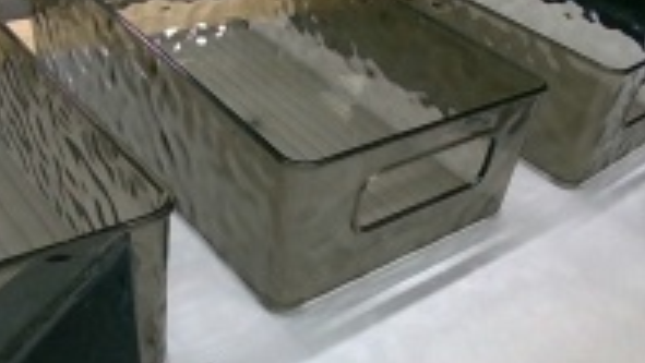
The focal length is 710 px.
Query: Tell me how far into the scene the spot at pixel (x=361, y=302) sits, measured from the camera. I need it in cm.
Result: About 30.9 cm.
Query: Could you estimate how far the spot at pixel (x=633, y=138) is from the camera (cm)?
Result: Roughly 42.6 cm from the viewpoint.
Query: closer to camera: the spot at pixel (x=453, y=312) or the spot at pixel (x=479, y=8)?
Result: Pretty sure it's the spot at pixel (x=453, y=312).
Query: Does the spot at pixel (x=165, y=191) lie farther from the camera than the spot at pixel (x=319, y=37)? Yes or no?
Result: no
